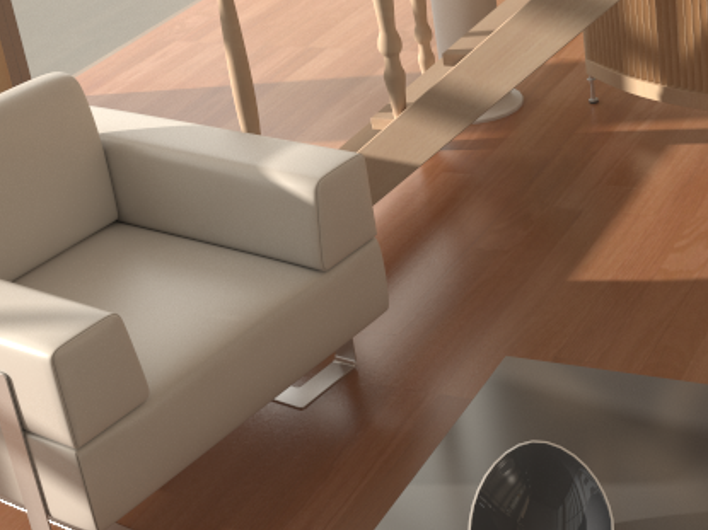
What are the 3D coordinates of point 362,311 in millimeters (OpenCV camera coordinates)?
(19, 99, 3275)

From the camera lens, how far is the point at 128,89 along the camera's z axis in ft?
17.9

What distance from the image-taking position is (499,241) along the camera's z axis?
3981 millimetres

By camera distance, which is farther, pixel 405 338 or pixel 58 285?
pixel 405 338

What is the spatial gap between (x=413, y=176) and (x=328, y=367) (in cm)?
104

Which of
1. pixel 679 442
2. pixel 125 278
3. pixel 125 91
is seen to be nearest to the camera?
pixel 679 442

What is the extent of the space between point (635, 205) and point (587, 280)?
42cm

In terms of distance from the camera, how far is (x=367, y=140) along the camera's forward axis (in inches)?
152

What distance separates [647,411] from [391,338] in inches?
41.4

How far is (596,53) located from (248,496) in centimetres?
207

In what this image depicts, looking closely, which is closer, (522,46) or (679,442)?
(679,442)

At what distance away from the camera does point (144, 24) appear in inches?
237

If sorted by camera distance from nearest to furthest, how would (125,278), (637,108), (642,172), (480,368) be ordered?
(125,278)
(480,368)
(642,172)
(637,108)

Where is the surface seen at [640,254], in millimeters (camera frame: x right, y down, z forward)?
(725, -26, 3798)

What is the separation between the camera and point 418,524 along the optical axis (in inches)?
98.0

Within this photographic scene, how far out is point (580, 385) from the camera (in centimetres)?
277

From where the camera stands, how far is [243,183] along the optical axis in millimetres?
3208

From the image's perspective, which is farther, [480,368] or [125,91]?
[125,91]

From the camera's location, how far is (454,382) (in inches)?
134

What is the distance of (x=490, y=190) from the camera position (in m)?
4.27

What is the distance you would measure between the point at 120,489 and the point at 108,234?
81cm

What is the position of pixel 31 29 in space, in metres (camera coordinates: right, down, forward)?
(-1.16, -0.85, 5.46)

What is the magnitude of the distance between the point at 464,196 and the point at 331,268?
1145 millimetres
